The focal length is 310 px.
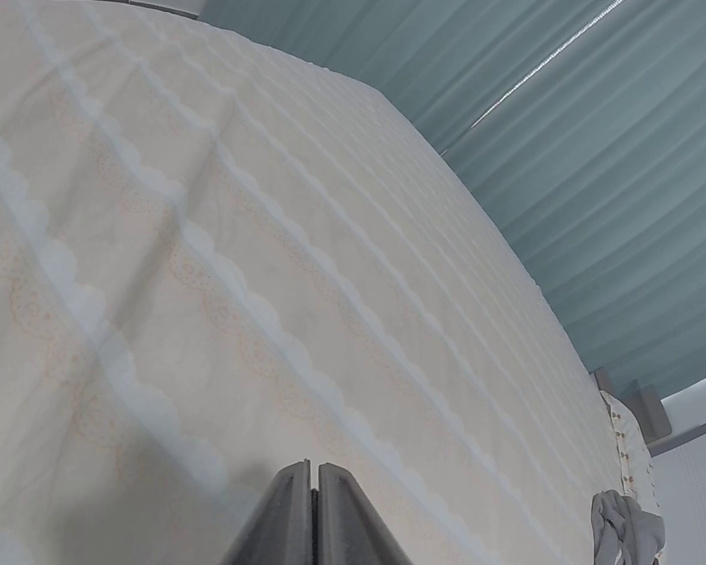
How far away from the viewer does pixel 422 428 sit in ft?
0.69

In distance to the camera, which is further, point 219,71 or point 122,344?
point 219,71

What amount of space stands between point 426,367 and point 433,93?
1.37 meters

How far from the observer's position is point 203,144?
0.21 metres

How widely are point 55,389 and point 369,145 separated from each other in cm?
52.3

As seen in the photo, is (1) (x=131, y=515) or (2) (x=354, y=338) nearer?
(1) (x=131, y=515)

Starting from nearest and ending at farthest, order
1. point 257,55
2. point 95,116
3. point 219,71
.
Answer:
point 95,116, point 219,71, point 257,55

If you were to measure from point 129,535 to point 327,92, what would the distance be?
0.66 meters

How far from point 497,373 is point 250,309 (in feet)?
1.05

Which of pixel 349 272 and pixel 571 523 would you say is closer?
pixel 349 272

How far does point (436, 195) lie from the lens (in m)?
0.63

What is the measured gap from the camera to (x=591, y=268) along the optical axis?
124.5cm

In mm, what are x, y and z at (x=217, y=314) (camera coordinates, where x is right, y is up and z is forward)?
(-68, -16, 149)

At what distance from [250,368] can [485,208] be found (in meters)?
1.41

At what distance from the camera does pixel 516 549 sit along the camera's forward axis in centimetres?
21.1

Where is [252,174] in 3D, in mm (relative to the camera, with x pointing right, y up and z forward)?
(-78, 87, 236)

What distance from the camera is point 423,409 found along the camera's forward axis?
224 millimetres

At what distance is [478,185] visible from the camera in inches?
51.92

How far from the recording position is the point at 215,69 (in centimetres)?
30.8

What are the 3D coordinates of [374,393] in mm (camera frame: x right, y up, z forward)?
(15, -72, 197)

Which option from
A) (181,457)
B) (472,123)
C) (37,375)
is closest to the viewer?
(37,375)

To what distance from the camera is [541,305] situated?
35.08 inches

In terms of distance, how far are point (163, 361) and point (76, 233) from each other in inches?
3.00
